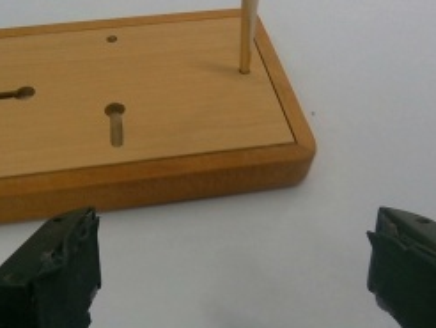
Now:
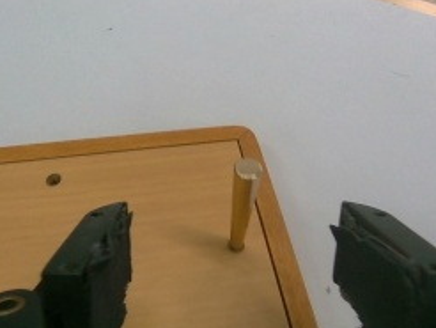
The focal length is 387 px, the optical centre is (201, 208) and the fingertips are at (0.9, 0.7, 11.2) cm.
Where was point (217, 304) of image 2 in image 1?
[230, 99]
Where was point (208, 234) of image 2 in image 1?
[224, 65]
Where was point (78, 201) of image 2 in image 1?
[130, 50]
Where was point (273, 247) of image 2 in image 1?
[271, 71]
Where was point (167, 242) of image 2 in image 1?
[193, 69]
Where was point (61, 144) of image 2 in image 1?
[114, 20]
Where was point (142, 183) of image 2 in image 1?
[176, 40]
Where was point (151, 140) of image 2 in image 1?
[181, 17]
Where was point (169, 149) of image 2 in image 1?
[194, 21]
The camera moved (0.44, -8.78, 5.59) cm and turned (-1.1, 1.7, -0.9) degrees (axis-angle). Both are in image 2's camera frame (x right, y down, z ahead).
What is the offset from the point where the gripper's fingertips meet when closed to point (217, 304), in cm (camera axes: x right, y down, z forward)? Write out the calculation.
Match in image 1: (230, 99)
Lens distortion: small
With the camera's turn undone = (230, 99) rotated by (1.1, -1.7, 0.9) degrees = (220, 92)
Disparity in y = 92 - 304 = -212 px
Pixels from centre = 92 - 208 = -116 px
Depth = (focal length * move down - pixels from centre * move ahead) / disparity = (387 * (-8.78) - (-116) * 5.59) / (-212) = (-3397.86 - (-648.44)) / (-212) = -2749.42 / (-212) = 13.0 cm
Right of the camera = (x - centre x) * depth / focal length = (217 - 201) * 13.0 / 387 = 0.5 cm
Down from the camera = (y - centre y) * depth / focal length = (304 - 208) * 13.0 / 387 = 3.2 cm
From the fingertips = (right, down, depth) - fingertips = (0.5, 3.2, 13.0) - (0.9, 0.7, 11.2) = (-0.4, 2.5, 1.8) cm
If I closed now, would that point be between the fingertips? no
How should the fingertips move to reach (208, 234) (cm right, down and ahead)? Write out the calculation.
Match in image 1: (224, 65)
Lens distortion: small
With the camera's turn undone = (224, 65) rotated by (1.1, -1.7, 0.9) degrees = (215, 57)
Disparity in y = 57 - 234 = -177 px
Pixels from centre = 57 - 208 = -151 px
Depth = (focal length * move down - pixels from centre * move ahead) / disparity = (387 * (-8.78) - (-151) * 5.59) / (-177) = (-3397.86 - (-844.09)) / (-177) = -2553.77 / (-177) = 14.4 cm
Right of the camera = (x - centre x) * depth / focal length = (208 - 201) * 14.4 / 387 = 0.3 cm
Down from the camera = (y - centre y) * depth / focal length = (234 - 208) * 14.4 / 387 = 1.0 cm
From the fingertips = (right, down, depth) - fingertips = (0.3, 1.0, 14.4) - (0.9, 0.7, 11.2) = (-0.6, 0.3, 3.2) cm
If I closed now, would that point be between the fingertips? no
